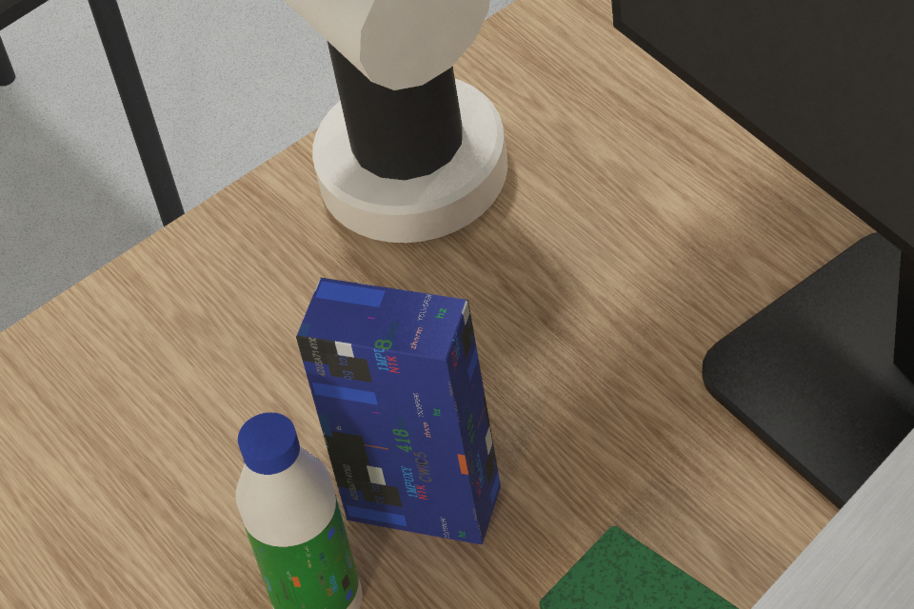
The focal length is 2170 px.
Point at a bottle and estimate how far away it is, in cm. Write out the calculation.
Position in the image: (293, 520)
Edge pixels: (246, 529), (337, 503)
Apparent span = √((337 - 246)² + (529 - 503)²) = 95 px
Physical span ≈ 5.0 cm
Depth = focal length · physical span / apparent span = 2170 · 5.0 / 95 = 114.2 cm
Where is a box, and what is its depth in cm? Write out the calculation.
Position in the image: (402, 408)
Edge pixels: (321, 425), (485, 396)
Apparent span = √((485 - 321)² + (425 - 396)²) = 167 px
Physical span ≈ 9.1 cm
Depth = focal length · physical span / apparent span = 2170 · 9.1 / 167 = 118.2 cm
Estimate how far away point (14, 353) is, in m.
1.371
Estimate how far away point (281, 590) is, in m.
1.181
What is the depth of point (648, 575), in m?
1.183
